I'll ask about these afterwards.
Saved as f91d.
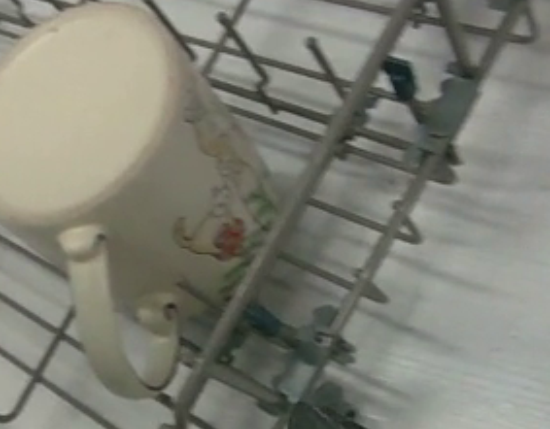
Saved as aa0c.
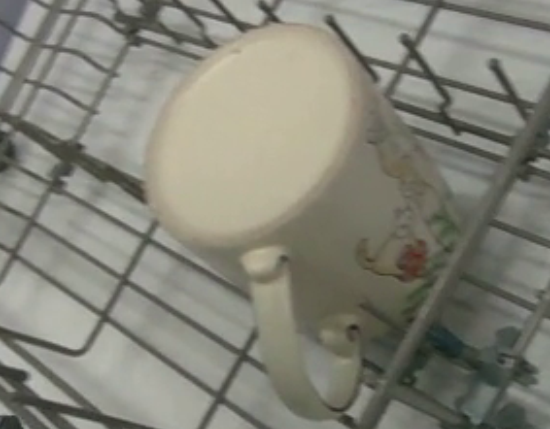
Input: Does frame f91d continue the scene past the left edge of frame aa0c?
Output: no
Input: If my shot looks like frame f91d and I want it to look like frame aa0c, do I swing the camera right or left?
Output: left
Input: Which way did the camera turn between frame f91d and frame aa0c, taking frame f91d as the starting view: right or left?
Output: left
